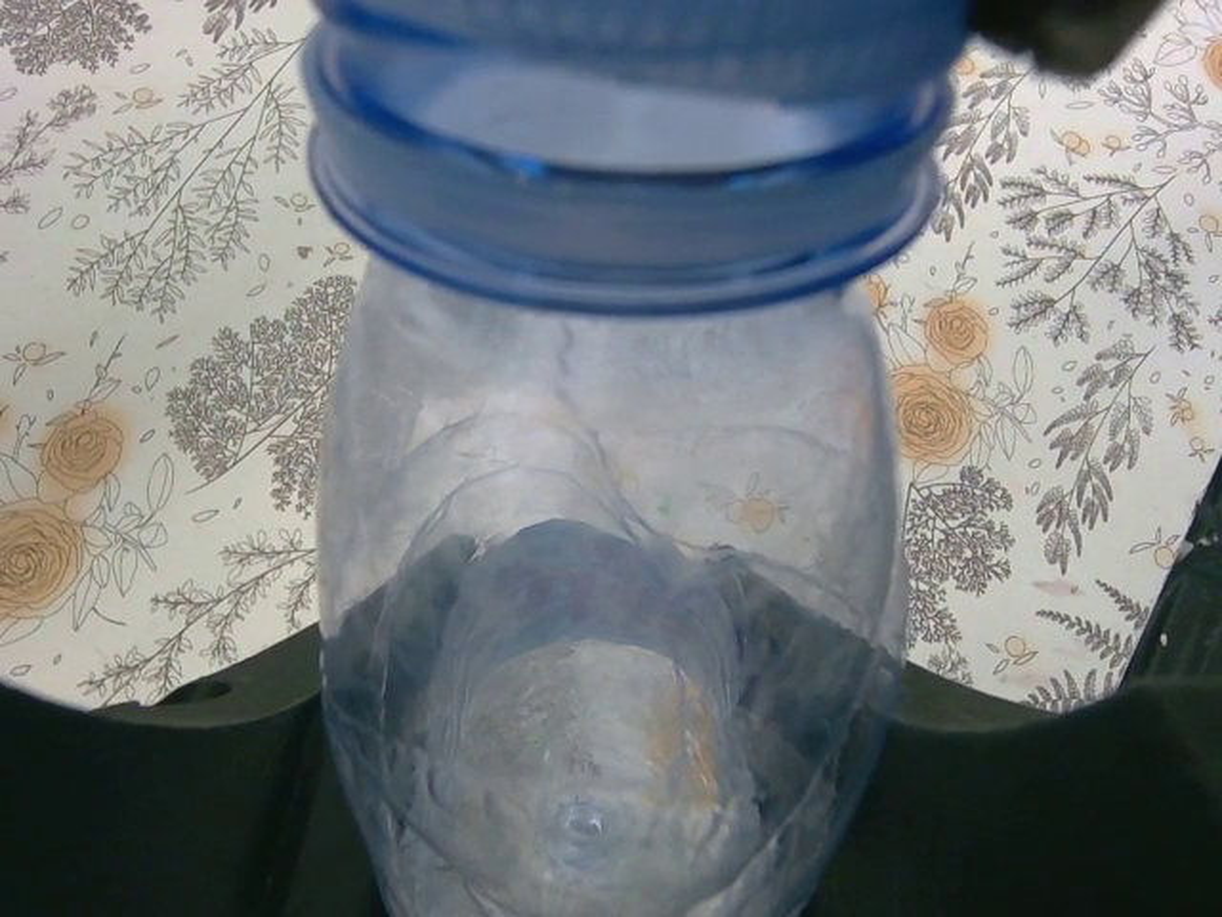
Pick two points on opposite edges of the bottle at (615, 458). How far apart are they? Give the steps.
Actual span ≈ 21.4 cm
Opposite edges: (321, 458), (894, 458)
Span in the image = 894 − 321 = 573 px
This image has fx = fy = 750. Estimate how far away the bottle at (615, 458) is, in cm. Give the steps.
Distance = focal length × actual span ÷ span in the image = 750 × 21.4 ÷ 573 = 28.0 cm
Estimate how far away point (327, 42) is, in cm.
31.7
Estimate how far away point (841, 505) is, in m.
0.281
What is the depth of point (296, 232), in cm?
29.1
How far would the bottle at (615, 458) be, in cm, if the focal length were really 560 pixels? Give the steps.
Distance = focal length × actual span ÷ span in the image = 560 × 21.4 ÷ 573 = 20.9 cm
